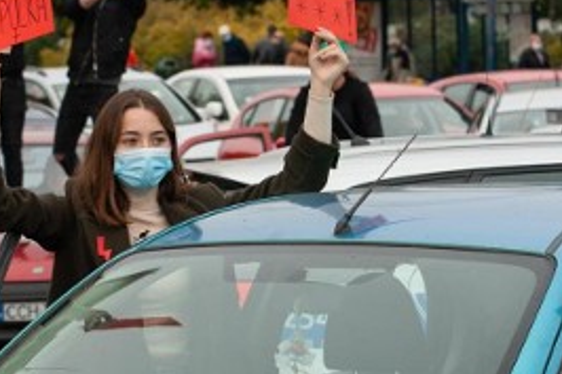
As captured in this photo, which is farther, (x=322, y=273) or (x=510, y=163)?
(x=510, y=163)

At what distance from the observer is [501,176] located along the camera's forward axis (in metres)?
9.43

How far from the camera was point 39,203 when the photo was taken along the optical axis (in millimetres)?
7871

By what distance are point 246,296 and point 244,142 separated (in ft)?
41.0

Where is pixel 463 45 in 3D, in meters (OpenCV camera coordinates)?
(2.83, -2.19, 42.62)

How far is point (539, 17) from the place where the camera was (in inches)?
2739

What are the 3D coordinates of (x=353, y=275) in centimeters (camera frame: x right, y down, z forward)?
(16, 20, 622)

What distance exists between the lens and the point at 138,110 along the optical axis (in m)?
8.05

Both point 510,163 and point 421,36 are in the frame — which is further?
point 421,36

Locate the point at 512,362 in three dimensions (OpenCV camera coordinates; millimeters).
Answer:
(484, 367, 5760)

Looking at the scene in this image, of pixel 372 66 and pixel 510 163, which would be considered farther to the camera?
pixel 372 66

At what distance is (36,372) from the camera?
20.9 feet

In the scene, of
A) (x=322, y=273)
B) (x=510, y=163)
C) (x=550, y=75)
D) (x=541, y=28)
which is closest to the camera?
(x=322, y=273)

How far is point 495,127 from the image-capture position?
63.3 ft

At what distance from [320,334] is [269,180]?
2144 mm

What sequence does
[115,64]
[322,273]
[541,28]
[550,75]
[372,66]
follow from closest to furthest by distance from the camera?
1. [322,273]
2. [115,64]
3. [550,75]
4. [372,66]
5. [541,28]

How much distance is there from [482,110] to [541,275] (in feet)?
47.0

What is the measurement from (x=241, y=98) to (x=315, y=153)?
851 inches

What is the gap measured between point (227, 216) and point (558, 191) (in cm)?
82

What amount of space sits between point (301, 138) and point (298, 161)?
7 centimetres

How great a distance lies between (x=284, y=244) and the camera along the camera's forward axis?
642 centimetres

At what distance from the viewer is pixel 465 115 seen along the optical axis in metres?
20.3

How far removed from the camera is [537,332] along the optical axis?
582 centimetres
